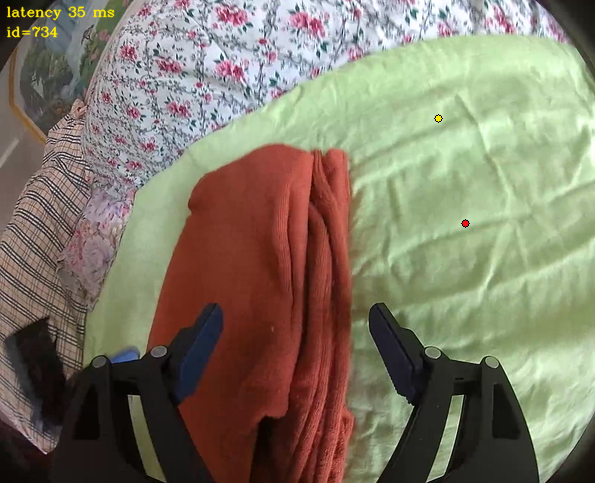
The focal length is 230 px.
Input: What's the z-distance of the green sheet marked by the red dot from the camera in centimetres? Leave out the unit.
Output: 11.5
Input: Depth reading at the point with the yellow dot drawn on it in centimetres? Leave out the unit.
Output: 15.2
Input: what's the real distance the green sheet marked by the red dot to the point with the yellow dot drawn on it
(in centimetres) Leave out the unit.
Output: 10.7
